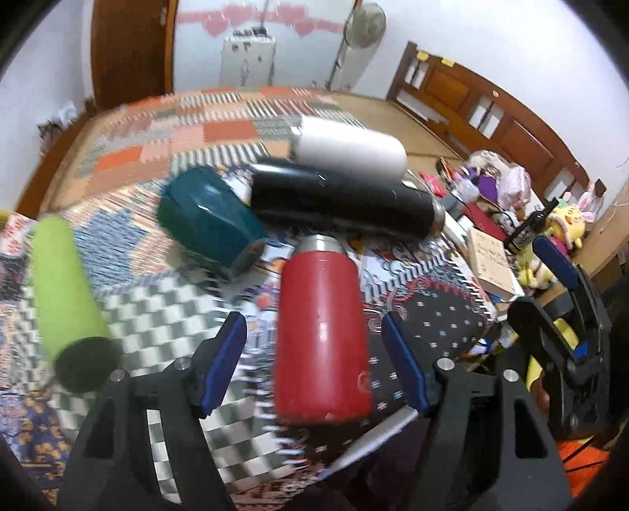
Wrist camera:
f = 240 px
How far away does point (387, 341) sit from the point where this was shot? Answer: That's 0.103 m.
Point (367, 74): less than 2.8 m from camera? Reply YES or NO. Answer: YES
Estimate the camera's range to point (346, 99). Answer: 1.186 m or so.
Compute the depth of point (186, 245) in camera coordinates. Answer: It's 0.165 m away.
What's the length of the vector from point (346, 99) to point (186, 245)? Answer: About 1.376 m, straight-line.
